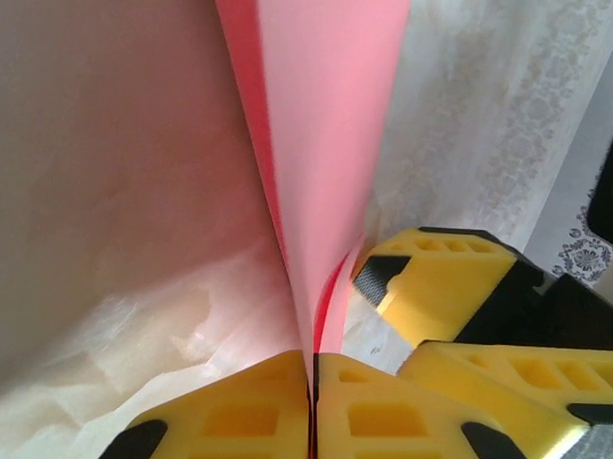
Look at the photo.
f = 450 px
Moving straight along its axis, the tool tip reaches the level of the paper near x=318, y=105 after 1.6 inches.
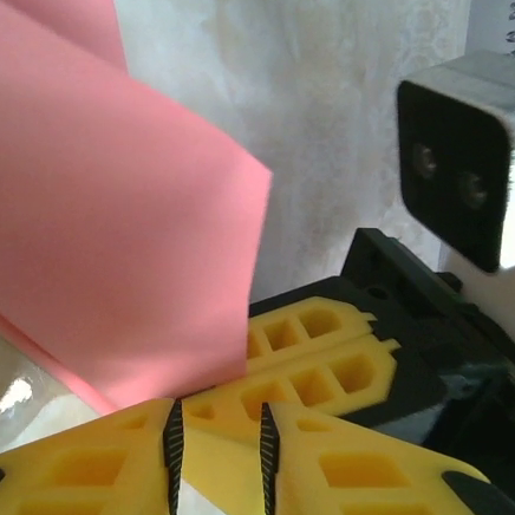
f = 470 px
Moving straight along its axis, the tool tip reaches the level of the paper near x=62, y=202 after 0.8 inches.
